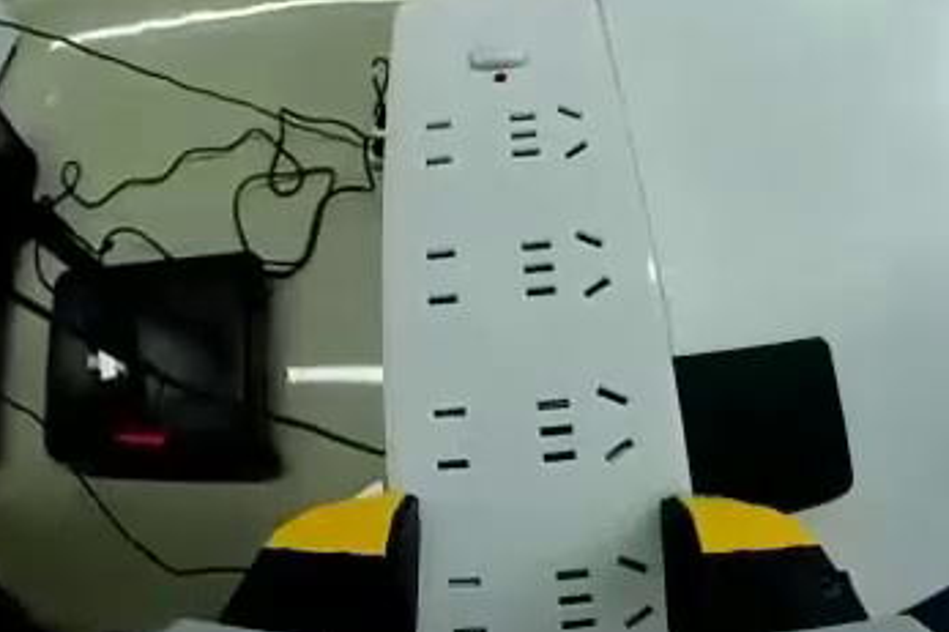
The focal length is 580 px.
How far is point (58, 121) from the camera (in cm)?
99.9
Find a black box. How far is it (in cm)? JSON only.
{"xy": [165, 376], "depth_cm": 74.3}
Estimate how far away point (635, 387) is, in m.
0.135
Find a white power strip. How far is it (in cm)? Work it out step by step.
Location: (520, 318)
Opposite edges: (385, 365), (667, 332)
Size in the image = √((667 - 385)² + (365 - 332)²) = 284 px
Physical size ≈ 7.1 cm
Distance from the camera = focal length × physical size / size in the image = 580 × 7.1 / 284 = 14.5 cm
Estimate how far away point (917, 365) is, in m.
0.164
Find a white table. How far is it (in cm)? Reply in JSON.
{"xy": [931, 127], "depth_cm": 21.6}
